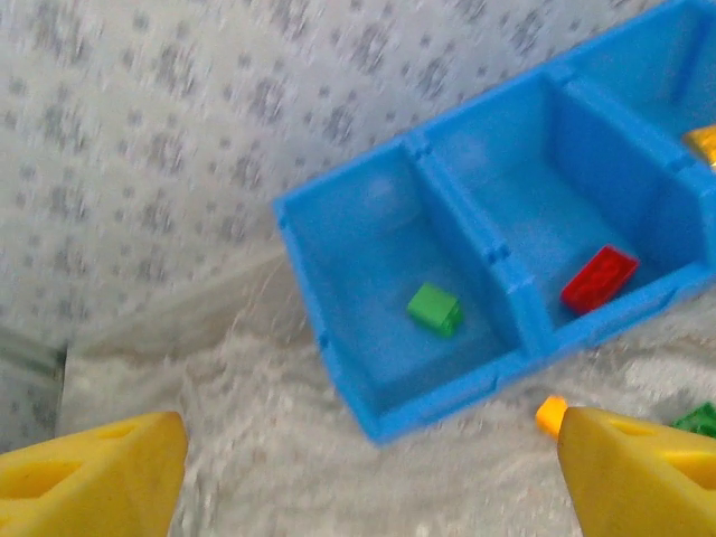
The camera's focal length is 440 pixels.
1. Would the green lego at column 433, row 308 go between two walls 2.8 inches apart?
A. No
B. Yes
B.
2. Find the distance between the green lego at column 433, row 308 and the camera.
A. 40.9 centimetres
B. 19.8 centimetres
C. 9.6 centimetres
A.
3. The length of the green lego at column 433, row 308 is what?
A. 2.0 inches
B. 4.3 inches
A.
